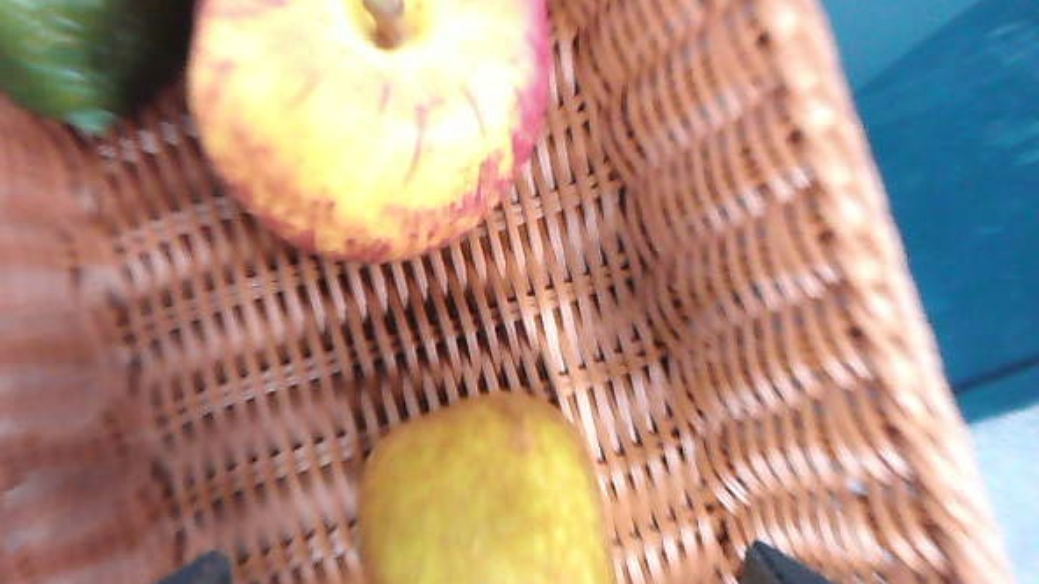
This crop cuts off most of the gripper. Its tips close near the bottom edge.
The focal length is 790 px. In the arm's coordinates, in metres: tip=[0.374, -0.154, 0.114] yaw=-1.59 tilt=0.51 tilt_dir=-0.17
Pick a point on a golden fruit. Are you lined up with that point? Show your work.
Golden fruit: at (480, 551)
Spot straight below the gripper: (485, 556)
Error right in the image ≈ -0.001 m
Error up in the image ≈ 0.001 m
Image right, in the arm's axes = (cos(yaw), sin(yaw)) = (cos(-1.59), sin(-1.59)) = (-0.019, -1.000)
Image up, in the arm's axes = (-sin(yaw), cos(yaw)) = (1.000, -0.019)
Move = error right · image right + error up · image up = -0.001 · (-0.019, -1.000) + 0.001 · (1.000, -0.019) = (0.001, 0.001) m
New position = tip + move = (0.374, -0.154) + (0.001, 0.001) = (0.375, -0.153) m
Distance to move = √(0.001² + 0.001²) = 0.001 m
Lined up (within 0.02 m)? 0.001 < 0.02, so yes
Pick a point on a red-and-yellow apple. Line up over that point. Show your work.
Red-and-yellow apple: at (367, 95)
Spot straight below the gripper: (485, 556)
Error right in the image ≈ -0.022 m
Error up in the image ≈ 0.080 m
Image right, in the arm's axes = (cos(yaw), sin(yaw)) = (cos(-1.59), sin(-1.59)) = (-0.019, -1.000)
Image up, in the arm's axes = (-sin(yaw), cos(yaw)) = (1.000, -0.019)
Move = error right · image right + error up · image up = -0.022 · (-0.019, -1.000) + 0.080 · (1.000, -0.019) = (0.080, 0.020) m
New position = tip + move = (0.374, -0.154) + (0.080, 0.020) = (0.454, -0.134) m
Distance to move = √(0.080² + 0.020²) = 0.082 m
Already lined up (within 0.02 m)? 0.082 ≥ 0.02, so no
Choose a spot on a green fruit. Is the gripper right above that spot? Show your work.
Green fruit: at (50, 28)
Spot straight below the gripper: (485, 556)
Error right in the image ≈ -0.085 m
Error up in the image ≈ 0.103 m
Image right, in the arm's axes = (cos(yaw), sin(yaw)) = (cos(-1.59), sin(-1.59)) = (-0.019, -1.000)
Image up, in the arm's axes = (-sin(yaw), cos(yaw)) = (1.000, -0.019)
Move = error right · image right + error up · image up = -0.085 · (-0.019, -1.000) + 0.103 · (1.000, -0.019) = (0.105, 0.083) m
New position = tip + move = (0.374, -0.154) + (0.105, 0.083) = (0.479, -0.071) m
Distance to move = √(0.105² + 0.083²) = 0.134 m
Lined up (within 0.02 m)? 0.134 ≥ 0.02, so no
